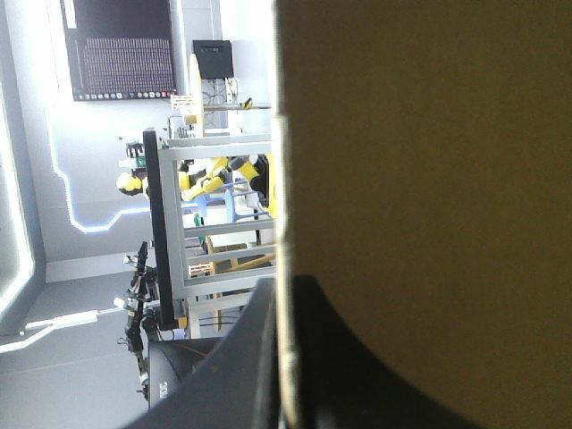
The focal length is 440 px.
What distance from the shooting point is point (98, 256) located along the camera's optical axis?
15.902 ft

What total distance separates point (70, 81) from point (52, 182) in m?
1.050

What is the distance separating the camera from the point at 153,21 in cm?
469.4

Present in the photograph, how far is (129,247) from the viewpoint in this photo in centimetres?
493.3

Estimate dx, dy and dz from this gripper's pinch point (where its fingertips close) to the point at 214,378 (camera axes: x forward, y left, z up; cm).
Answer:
(-4.8, 1.3, 0.2)

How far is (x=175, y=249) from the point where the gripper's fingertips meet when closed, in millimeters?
1400

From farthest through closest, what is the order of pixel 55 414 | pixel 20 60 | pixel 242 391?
pixel 20 60
pixel 55 414
pixel 242 391

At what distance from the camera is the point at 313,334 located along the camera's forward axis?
8.6 centimetres

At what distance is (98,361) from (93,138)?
2.381m

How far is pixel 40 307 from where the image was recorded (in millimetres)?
4258

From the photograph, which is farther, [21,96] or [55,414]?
[21,96]

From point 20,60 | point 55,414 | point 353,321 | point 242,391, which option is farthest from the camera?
point 20,60

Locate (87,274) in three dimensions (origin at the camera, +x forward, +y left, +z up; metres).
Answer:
(4.718, 2.068, -0.874)

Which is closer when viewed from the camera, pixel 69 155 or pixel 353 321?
pixel 353 321

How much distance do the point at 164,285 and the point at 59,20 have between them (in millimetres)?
3992

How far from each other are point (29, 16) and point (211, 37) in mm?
1766

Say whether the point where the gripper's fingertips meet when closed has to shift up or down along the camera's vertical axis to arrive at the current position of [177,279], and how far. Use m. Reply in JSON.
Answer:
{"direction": "down", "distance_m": 0.258}

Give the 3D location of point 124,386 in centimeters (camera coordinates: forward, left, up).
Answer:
(301.2, 106.4, -131.2)

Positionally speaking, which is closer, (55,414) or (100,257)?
(55,414)

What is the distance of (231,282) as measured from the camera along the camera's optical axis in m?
1.621

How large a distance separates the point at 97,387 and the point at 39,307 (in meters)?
1.659

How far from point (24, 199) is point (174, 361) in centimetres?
363.0

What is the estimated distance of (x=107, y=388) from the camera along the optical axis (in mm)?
2999

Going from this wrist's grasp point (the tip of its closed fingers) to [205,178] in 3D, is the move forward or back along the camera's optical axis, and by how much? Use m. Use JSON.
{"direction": "forward", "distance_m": 3.668}

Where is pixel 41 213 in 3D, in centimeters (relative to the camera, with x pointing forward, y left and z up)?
(461.6, 249.1, -21.4)

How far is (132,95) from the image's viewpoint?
185.51 inches

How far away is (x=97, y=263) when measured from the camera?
15.786 feet
